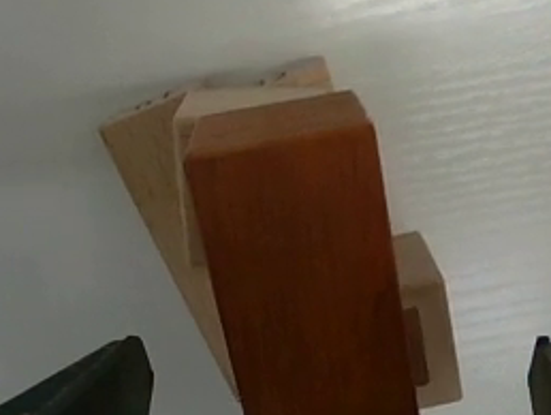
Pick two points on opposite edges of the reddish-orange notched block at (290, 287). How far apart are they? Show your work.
True size: about 2.9 cm
Opposite edges: (217, 301), (393, 269)
Apparent size = sqrt((393 - 217)^2 + (301 - 269)^2) = 179 px
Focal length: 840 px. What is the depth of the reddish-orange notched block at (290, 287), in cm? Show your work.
Distance = focal length * true size / apparent size = 840 * 2.9 / 179 = 13.6 cm
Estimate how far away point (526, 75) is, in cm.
20.2
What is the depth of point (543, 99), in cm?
20.4
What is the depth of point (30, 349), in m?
0.211
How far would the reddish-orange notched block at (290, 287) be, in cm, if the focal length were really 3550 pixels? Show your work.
Distance = focal length * true size / apparent size = 3550 * 2.9 / 179 = 57.5 cm
